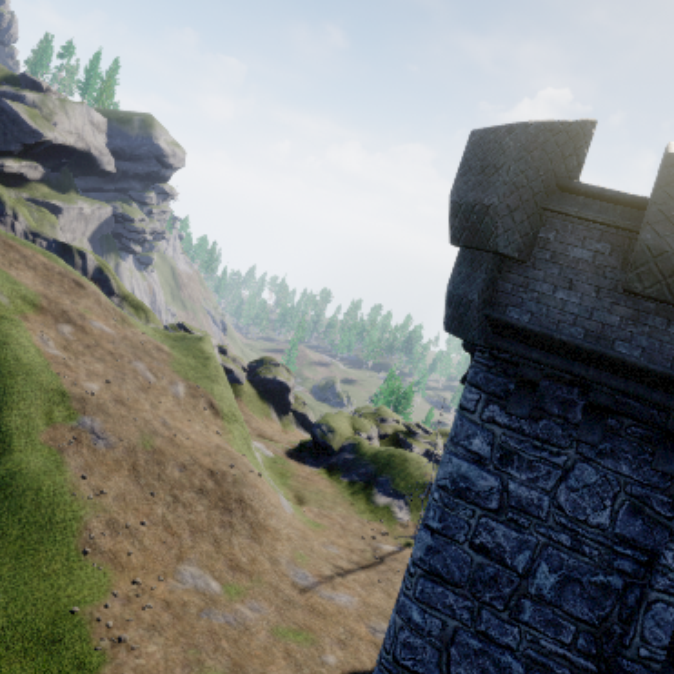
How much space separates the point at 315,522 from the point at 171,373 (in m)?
13.5

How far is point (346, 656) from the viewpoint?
2382cm

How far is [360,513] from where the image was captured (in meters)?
39.2

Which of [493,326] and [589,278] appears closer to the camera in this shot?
[589,278]

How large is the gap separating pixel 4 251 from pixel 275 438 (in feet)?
87.7

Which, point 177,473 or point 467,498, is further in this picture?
point 177,473

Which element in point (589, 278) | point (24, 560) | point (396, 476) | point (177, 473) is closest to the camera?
point (589, 278)

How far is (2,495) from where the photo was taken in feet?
84.6

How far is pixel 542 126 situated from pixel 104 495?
25898 millimetres

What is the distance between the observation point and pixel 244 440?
131 ft

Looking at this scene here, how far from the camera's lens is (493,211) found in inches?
302

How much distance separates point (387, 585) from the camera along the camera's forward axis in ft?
98.6

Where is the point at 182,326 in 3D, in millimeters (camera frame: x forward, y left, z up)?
(50677, 12790, 1191)

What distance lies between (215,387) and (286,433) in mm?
25644

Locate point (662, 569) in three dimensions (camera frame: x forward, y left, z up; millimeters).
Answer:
(7642, -4267, -2995)

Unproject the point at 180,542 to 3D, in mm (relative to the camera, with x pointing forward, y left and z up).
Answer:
(27451, 6669, -8801)

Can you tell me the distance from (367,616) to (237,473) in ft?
33.3

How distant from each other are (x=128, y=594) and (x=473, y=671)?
1840cm

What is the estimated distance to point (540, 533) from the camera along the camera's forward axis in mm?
8419

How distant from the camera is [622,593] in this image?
799 cm

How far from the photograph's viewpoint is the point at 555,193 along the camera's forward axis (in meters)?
7.81

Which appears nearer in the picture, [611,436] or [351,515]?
[611,436]

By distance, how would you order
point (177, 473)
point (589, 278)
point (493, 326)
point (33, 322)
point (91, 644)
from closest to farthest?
point (589, 278) → point (493, 326) → point (91, 644) → point (177, 473) → point (33, 322)
